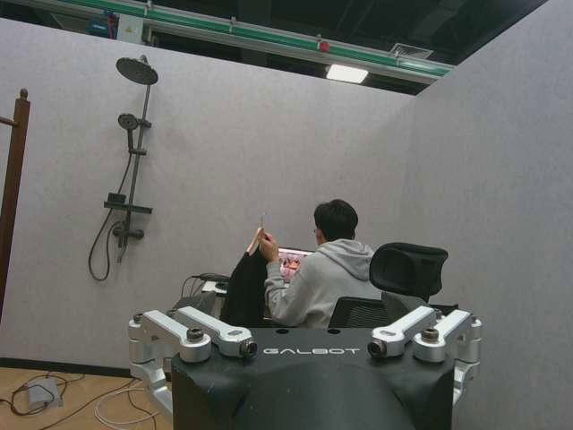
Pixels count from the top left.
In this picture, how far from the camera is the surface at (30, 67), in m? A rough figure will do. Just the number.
2.22
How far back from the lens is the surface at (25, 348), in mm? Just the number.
2208
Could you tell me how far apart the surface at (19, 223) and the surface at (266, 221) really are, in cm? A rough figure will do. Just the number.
156
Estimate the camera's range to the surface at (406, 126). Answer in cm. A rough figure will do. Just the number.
249
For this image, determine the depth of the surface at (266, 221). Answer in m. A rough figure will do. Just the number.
2.35
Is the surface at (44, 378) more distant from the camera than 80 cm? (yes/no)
Yes.
